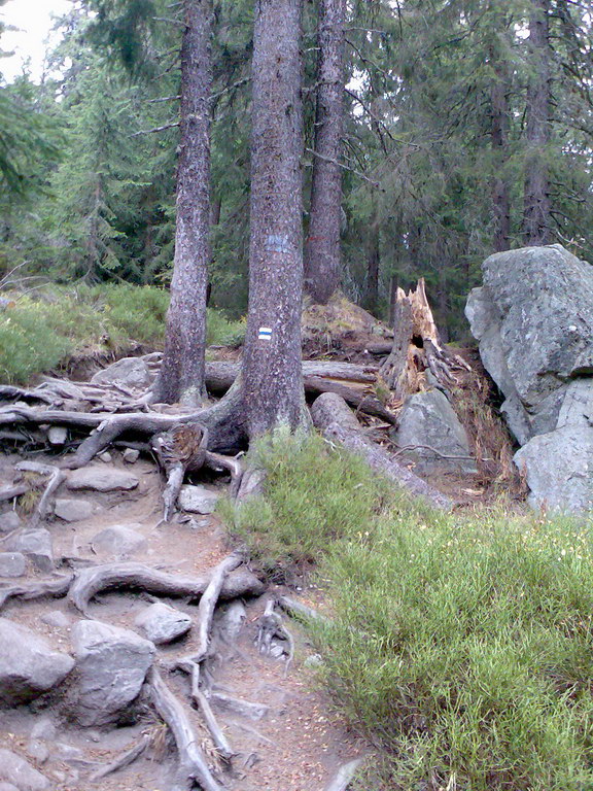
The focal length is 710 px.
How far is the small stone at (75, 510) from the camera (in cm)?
718.0
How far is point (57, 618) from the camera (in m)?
5.180
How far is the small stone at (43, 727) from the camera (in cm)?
426.2
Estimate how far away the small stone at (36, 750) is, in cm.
406.2
